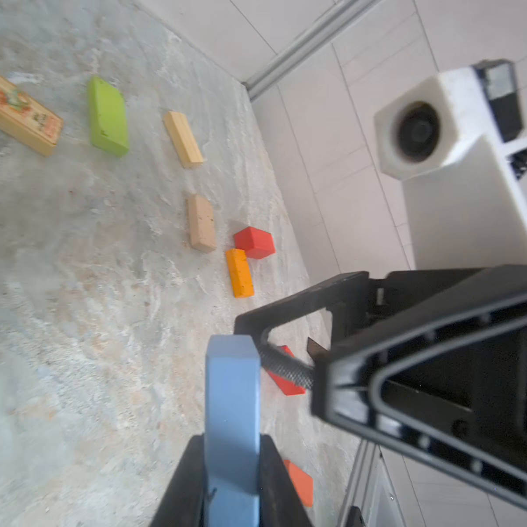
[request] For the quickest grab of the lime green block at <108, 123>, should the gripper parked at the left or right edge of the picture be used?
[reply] left
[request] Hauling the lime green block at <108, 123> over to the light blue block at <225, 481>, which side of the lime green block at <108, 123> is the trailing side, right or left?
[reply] left
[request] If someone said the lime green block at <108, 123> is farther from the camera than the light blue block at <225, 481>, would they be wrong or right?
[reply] right
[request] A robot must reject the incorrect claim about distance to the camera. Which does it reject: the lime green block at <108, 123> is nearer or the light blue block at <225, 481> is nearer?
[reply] the lime green block is nearer
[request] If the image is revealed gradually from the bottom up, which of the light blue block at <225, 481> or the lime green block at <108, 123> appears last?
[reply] the lime green block
